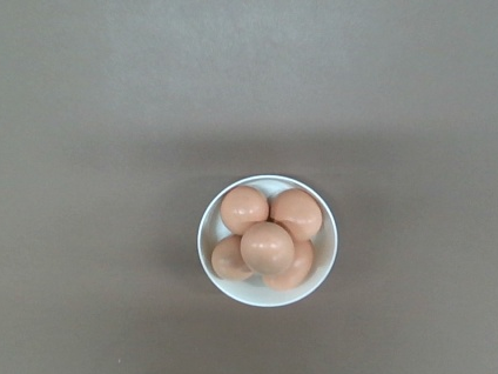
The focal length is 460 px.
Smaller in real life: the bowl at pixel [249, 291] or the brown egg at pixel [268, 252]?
brown egg
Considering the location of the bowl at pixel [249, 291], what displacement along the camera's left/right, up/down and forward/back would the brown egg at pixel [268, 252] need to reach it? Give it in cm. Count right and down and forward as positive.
-1, 4, 5
